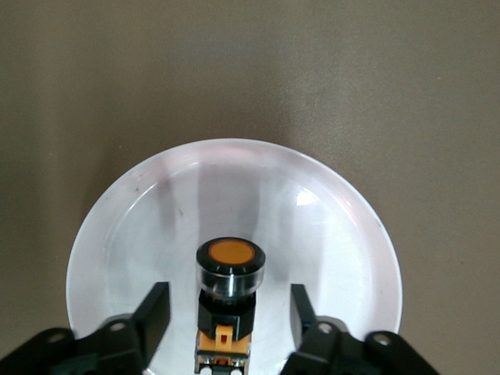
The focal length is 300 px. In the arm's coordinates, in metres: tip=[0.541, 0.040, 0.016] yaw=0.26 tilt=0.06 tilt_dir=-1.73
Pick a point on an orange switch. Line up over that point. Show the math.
Orange switch: pixel (229, 297)
Where the gripper would land: (232, 298)
Error right in the picture ~ 0.001 m
Error up in the picture ~ 0.012 m
Picture right, in the arm's axes = (cos(yaw), sin(yaw)) = (cos(0.26), sin(0.26)) = (0.966, 0.257)
Picture up, in the arm's axes = (-sin(yaw), cos(yaw)) = (-0.257, 0.966)
Move = error right * picture right + error up * picture up = 0.001 * (0.966, 0.257) + 0.012 * (-0.257, 0.966) = (-0.002, 0.012) m
New position = tip + move = (0.541, 0.040) + (-0.002, 0.012) = (0.539, 0.052) m
Length of the move = sqrt((-0.002)**2 + 0.012**2) = 0.012 m
Lined up already (within 0.02 m)? 0.012 < 0.02, so yes
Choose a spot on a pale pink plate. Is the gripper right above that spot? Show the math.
Pale pink plate: pixel (141, 226)
Where the gripper would land: (232, 298)
Error right in the picture ~ -0.053 m
Error up in the picture ~ 0.036 m
Picture right, in the arm's axes = (cos(yaw), sin(yaw)) = (cos(0.26), sin(0.26)) = (0.966, 0.257)
Picture up, in the arm's axes = (-sin(yaw), cos(yaw)) = (-0.257, 0.966)
Move = error right * picture right + error up * picture up = -0.053 * (0.966, 0.257) + 0.036 * (-0.257, 0.966) = (-0.060, 0.021) m
New position = tip + move = (0.541, 0.040) + (-0.060, 0.021) = (0.481, 0.061) m
Length of the move = sqrt((-0.060)**2 + 0.021**2) = 0.064 m
Lined up (within 0.02 m)? 0.064 >= 0.02, so no
